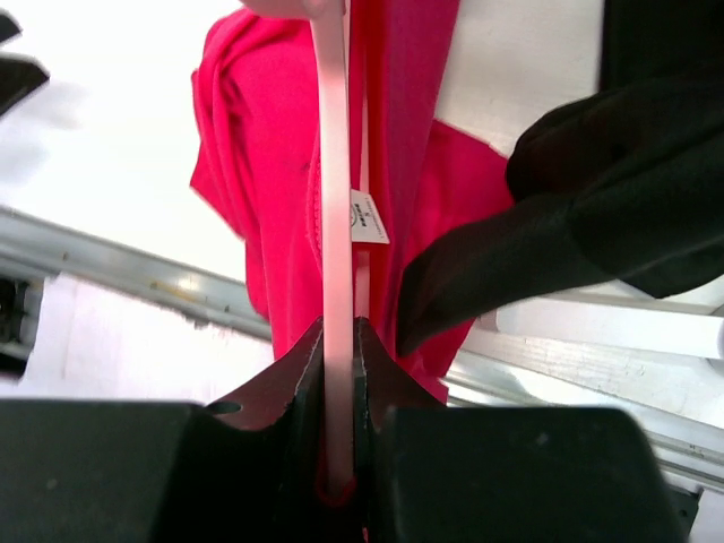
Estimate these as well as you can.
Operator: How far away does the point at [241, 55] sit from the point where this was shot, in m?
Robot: 0.340 m.
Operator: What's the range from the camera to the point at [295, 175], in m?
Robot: 0.327 m.
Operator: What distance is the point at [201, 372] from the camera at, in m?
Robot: 0.400 m.
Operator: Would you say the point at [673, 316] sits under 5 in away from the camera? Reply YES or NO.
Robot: NO.
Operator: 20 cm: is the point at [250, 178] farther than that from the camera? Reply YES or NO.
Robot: YES.
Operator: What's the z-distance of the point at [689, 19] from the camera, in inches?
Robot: 11.5 in.
